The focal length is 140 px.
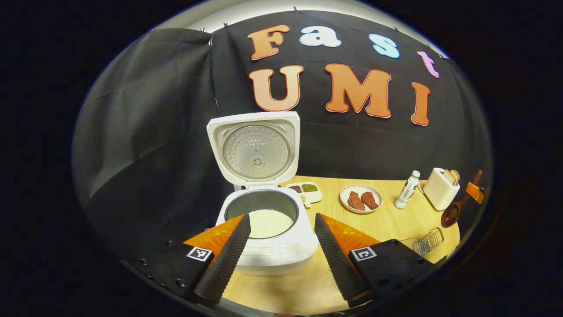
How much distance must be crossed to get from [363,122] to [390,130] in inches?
6.48

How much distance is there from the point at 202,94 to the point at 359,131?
96.4 centimetres

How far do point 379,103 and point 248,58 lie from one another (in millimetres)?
803

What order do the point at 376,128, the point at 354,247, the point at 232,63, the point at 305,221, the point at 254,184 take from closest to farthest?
the point at 354,247, the point at 305,221, the point at 254,184, the point at 376,128, the point at 232,63

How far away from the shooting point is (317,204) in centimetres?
55.5

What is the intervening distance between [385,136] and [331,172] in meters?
0.394

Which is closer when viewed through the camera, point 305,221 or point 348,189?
point 305,221

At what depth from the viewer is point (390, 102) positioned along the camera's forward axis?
1.584 feet

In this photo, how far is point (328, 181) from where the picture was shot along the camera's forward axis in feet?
2.375

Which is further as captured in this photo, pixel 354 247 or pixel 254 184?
pixel 254 184

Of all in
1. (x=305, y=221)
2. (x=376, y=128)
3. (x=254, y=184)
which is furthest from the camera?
(x=376, y=128)

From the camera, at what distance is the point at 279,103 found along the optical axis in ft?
2.364

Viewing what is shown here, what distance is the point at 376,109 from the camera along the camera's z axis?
53.3 centimetres

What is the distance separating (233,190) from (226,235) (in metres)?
1.174

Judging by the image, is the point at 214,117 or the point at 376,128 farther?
the point at 214,117

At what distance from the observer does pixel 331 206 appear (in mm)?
534

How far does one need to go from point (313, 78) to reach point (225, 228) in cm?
75.2

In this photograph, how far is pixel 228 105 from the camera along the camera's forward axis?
84.9 centimetres

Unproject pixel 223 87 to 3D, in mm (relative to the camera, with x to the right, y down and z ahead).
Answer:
(-397, -579, 781)

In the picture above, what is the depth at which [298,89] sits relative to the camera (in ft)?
2.101

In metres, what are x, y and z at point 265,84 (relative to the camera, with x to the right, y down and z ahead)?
(-0.095, -0.502, 0.694)

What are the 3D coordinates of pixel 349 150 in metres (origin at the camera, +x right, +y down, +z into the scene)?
(0.365, -0.067, 0.697)

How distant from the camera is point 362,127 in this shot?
61.2 cm
